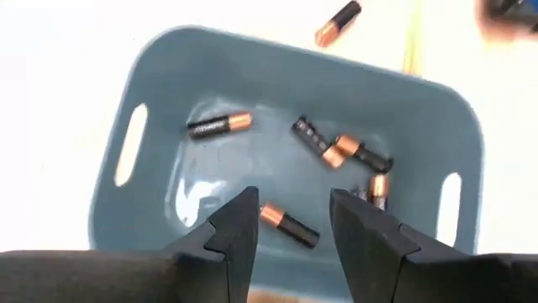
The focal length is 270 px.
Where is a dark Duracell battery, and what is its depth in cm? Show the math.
Location: (351, 147)
Edge pixels: (336, 139), (390, 168)
Size in pixels = √((390 − 336)² + (168 − 139)²) = 61 px
Real size ≈ 4.9 cm
Distance = focal length × real size ÷ size in pixels = 270 × 4.9 ÷ 61 = 21.7 cm
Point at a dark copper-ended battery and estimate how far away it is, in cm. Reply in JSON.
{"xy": [328, 34], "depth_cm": 23.0}
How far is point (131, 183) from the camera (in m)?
0.159
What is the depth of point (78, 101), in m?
0.214
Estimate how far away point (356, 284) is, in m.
0.081
